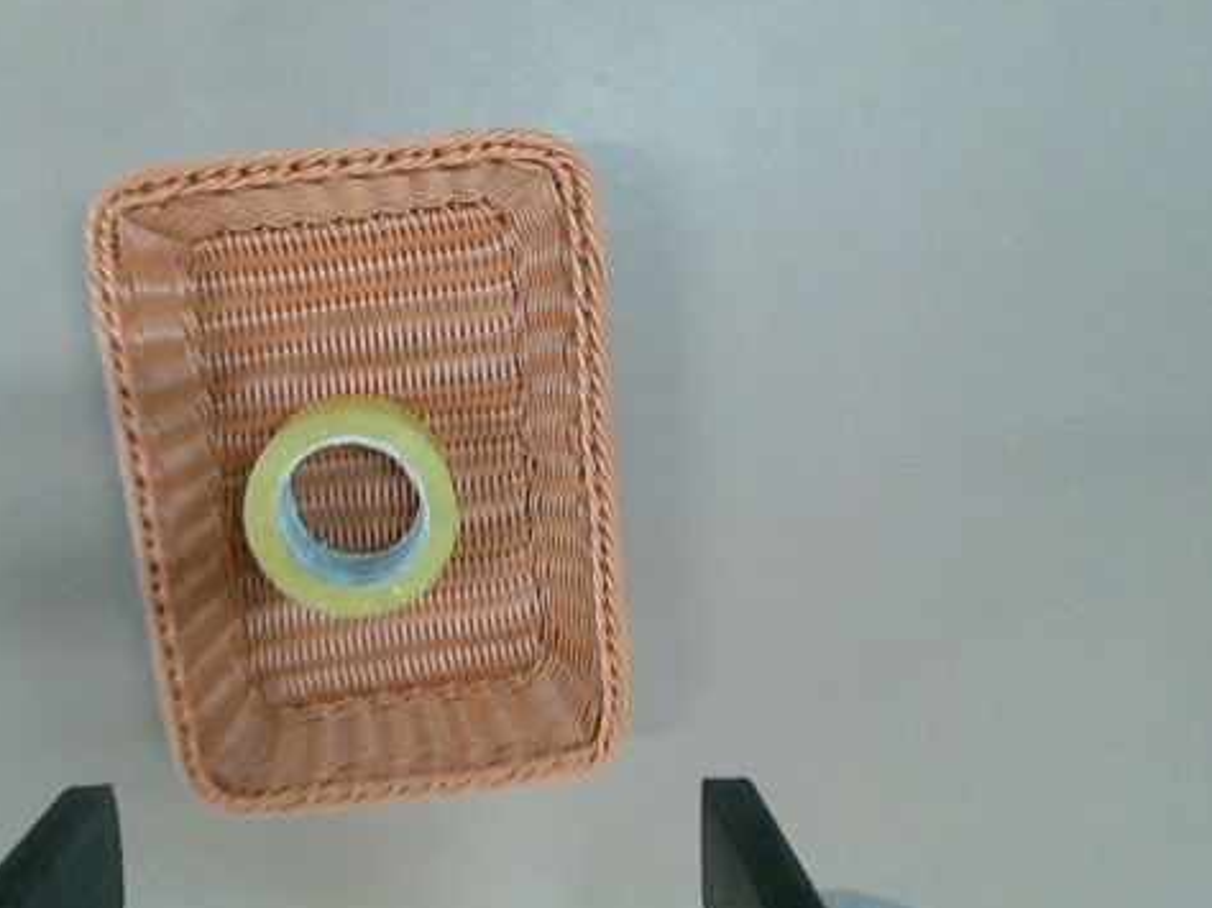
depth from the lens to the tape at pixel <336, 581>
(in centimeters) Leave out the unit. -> 52.5
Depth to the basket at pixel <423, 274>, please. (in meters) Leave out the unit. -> 0.527
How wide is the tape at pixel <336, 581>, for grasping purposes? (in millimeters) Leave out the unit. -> 107
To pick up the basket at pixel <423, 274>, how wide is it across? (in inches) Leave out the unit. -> 9.5
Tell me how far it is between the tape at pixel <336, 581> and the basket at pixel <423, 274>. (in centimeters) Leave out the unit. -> 16.9
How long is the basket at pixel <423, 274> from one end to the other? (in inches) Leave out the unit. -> 13.3
